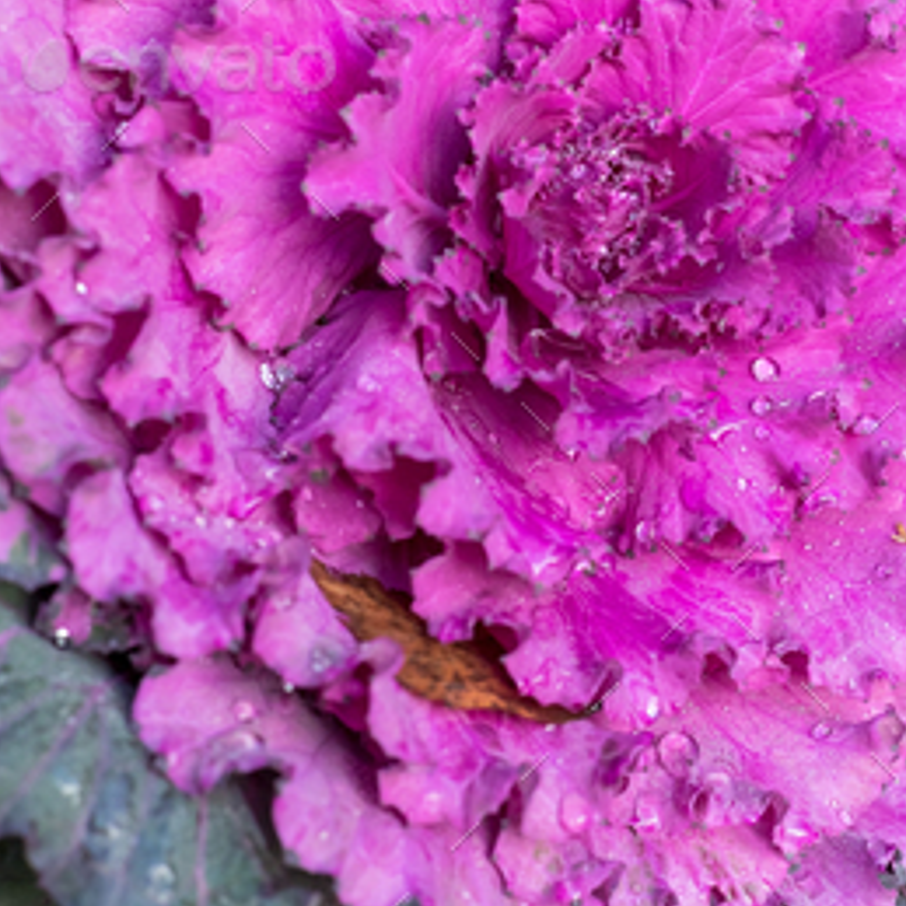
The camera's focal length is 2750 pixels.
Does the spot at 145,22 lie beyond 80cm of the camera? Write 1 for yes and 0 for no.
0
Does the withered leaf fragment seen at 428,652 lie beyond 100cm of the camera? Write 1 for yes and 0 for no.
0
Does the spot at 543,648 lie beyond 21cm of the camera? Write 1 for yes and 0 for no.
1
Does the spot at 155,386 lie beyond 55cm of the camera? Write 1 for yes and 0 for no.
0
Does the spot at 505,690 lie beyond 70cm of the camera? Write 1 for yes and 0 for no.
0
